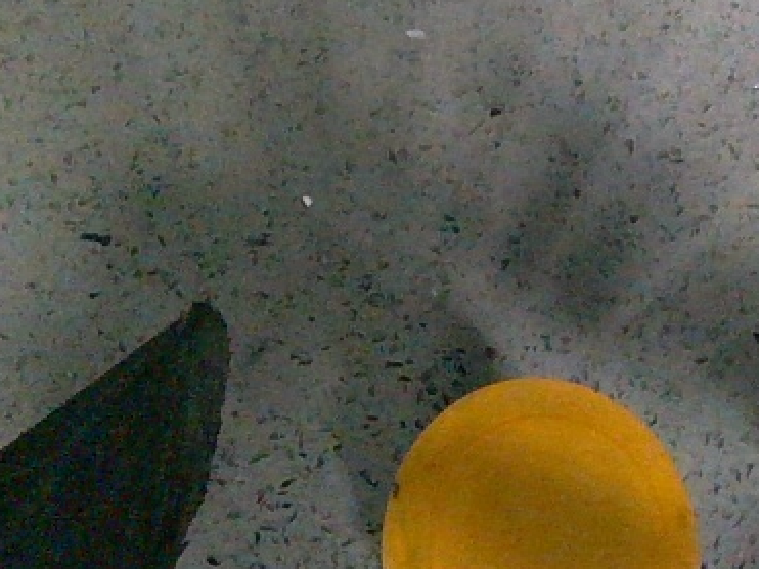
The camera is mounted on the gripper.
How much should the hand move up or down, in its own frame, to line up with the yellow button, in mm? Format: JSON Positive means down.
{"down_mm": 13}

